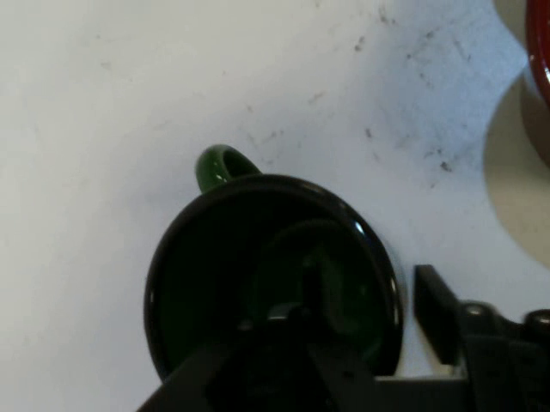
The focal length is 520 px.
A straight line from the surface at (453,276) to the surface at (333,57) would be 11.4 cm long.
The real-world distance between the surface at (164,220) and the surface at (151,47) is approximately 9.4 cm.
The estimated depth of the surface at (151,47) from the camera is 28.1 cm.
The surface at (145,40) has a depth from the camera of 28.3 cm.
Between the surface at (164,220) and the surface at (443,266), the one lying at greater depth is the surface at (164,220).
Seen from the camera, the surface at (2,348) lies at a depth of 30.5 cm.
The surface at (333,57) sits 24.5 cm from the camera.
